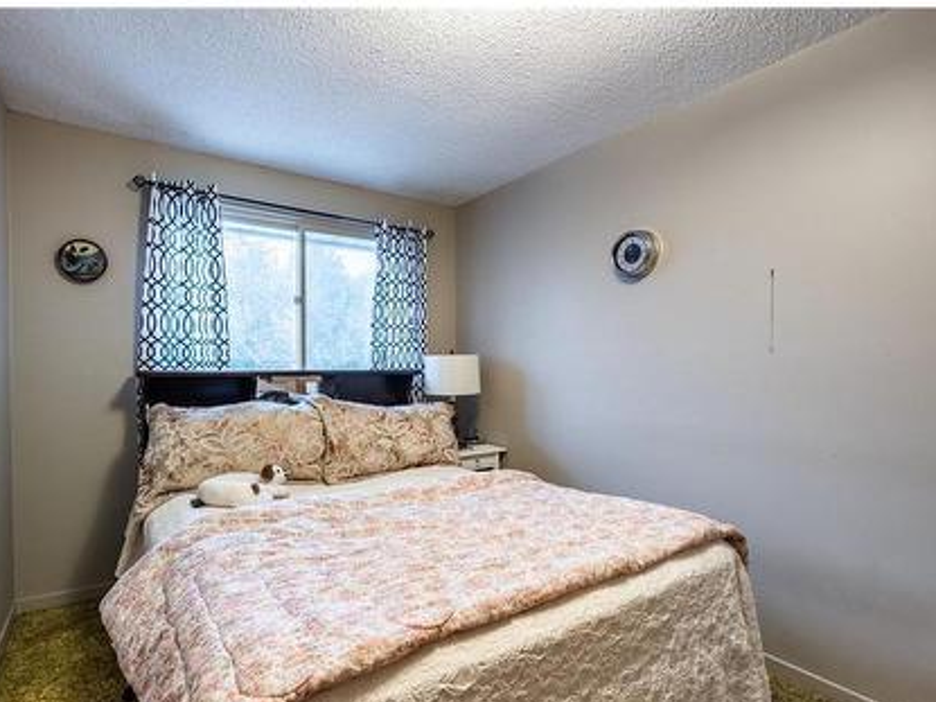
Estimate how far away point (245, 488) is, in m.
1.937
